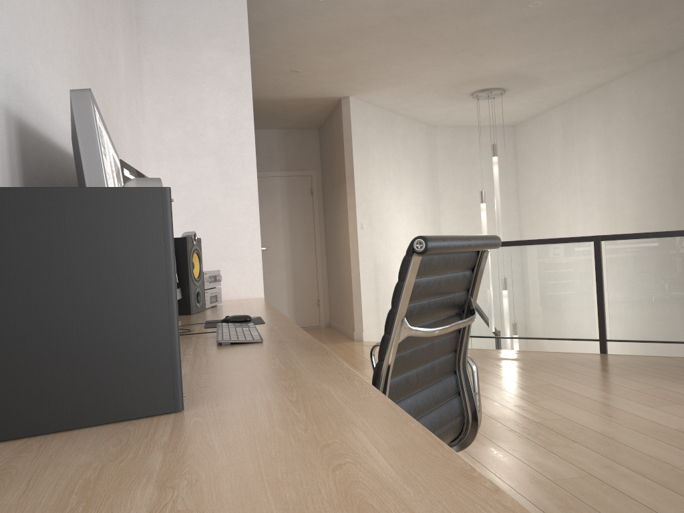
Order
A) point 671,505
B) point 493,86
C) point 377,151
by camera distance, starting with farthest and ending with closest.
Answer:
1. point 377,151
2. point 493,86
3. point 671,505

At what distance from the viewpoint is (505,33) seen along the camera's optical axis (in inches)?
192

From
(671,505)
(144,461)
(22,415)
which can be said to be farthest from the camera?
(671,505)

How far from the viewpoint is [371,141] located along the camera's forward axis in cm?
687

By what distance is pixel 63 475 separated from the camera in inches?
24.5

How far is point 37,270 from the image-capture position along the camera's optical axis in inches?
30.6

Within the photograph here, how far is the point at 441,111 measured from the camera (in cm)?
747

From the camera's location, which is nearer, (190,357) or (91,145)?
(91,145)

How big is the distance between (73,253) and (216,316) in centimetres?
155

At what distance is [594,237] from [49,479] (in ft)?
16.6

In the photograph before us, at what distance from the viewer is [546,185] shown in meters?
7.90

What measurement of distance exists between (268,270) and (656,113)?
4842 millimetres

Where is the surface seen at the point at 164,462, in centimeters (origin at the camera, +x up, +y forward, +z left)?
(-22, 64, 19)

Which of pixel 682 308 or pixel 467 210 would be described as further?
pixel 467 210

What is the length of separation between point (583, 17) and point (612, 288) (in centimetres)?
220

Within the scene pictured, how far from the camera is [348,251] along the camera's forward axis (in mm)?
6679

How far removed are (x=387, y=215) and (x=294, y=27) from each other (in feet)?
10.0

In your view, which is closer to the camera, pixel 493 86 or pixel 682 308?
pixel 682 308

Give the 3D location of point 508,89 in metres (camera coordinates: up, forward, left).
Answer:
(1.87, 6.63, -1.87)

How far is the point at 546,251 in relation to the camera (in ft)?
17.2

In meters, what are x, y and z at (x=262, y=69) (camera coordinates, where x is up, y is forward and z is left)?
(1.71, 5.41, 0.73)

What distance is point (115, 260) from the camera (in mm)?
821

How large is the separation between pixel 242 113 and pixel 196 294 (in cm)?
122
